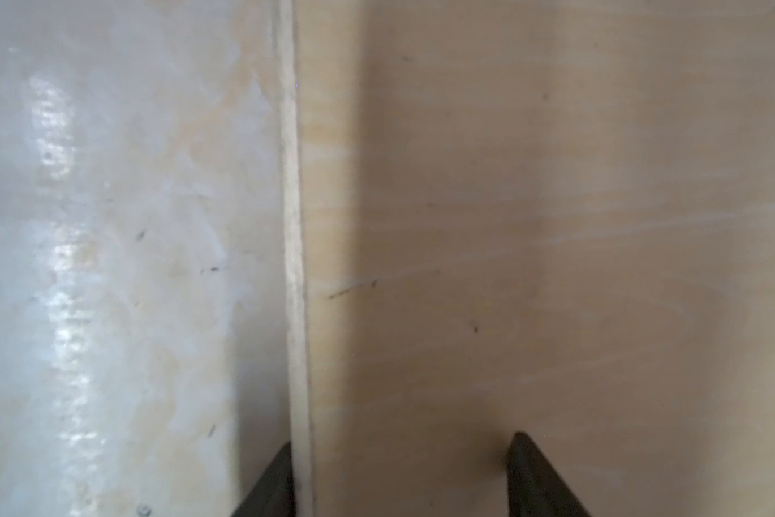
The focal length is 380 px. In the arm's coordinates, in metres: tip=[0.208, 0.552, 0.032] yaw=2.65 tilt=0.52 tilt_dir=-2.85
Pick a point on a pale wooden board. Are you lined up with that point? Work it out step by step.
Pale wooden board: at (620, 117)
Where the gripper would land: (398, 469)
Gap right in the image ≈ 0.055 m
Gap up in the image ≈ 0.083 m
Image right, in the arm's axes = (cos(yaw), sin(yaw)) = (cos(2.65), sin(2.65)) = (-0.882, 0.472)
Image up, in the arm's axes = (-sin(yaw), cos(yaw)) = (-0.472, -0.882)
Move = gap right * image right + gap up * image up = 0.055 * (-0.882, 0.472) + 0.083 * (-0.472, -0.882) = (-0.088, -0.047) m
New position = tip + move = (0.208, 0.552) + (-0.088, -0.047) = (0.120, 0.505) m
Distance to move = sqrt((-0.088)^2 + (-0.047)^2) = 0.100 m
Lined up (within 0.02 m)? 0.100 >= 0.02, so no
